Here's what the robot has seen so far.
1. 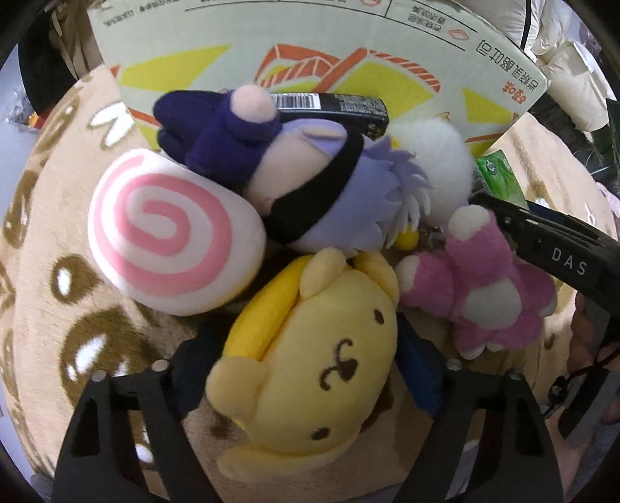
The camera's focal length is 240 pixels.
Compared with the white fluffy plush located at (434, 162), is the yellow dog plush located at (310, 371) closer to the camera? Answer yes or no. yes
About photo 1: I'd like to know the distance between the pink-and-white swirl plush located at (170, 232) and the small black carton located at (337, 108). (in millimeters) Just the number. 85
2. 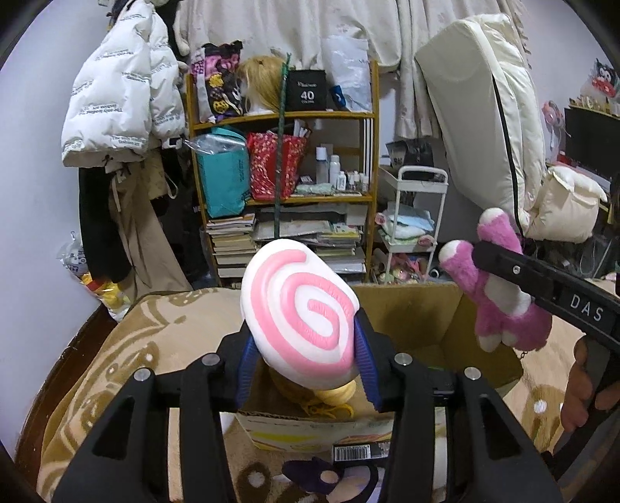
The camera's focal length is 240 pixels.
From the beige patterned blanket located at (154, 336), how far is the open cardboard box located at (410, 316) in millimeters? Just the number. 376
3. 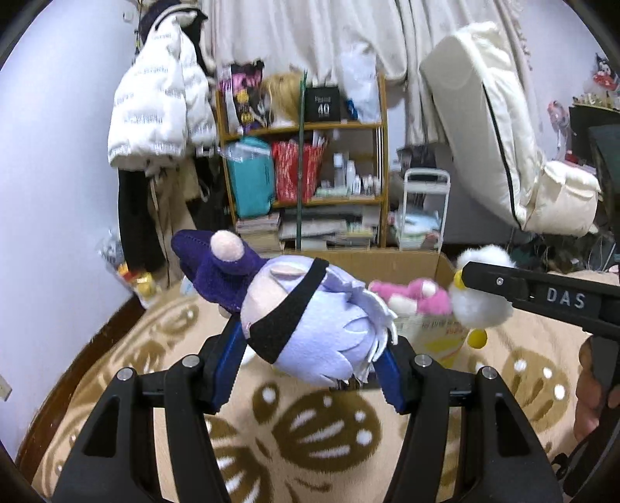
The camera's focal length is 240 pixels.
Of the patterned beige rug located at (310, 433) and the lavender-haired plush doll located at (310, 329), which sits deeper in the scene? patterned beige rug
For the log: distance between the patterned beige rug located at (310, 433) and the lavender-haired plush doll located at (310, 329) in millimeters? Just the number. 213
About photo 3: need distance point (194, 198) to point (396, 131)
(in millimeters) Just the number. 1047
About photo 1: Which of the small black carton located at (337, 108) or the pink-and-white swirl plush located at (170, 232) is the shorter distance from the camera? pink-and-white swirl plush
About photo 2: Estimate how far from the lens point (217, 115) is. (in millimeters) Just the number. 721
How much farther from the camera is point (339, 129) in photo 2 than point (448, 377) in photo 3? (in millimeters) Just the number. 938
